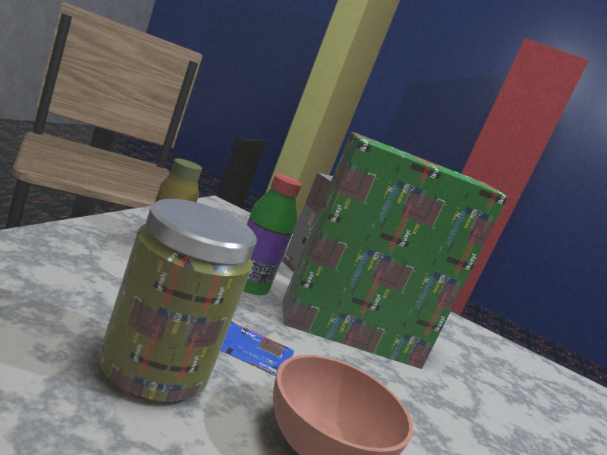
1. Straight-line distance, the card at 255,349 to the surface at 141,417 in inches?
Roughly 5.7 in.
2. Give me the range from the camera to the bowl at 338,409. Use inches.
I'd say 16.4 in.
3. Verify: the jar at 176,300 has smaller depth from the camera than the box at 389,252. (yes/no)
Yes.
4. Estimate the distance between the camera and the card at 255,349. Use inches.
Close to 18.8 in.
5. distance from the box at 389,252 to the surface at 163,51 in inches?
That's roughly 55.3 in.
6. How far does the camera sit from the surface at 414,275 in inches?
It's 21.0 in away.
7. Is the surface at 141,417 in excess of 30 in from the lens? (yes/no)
No.
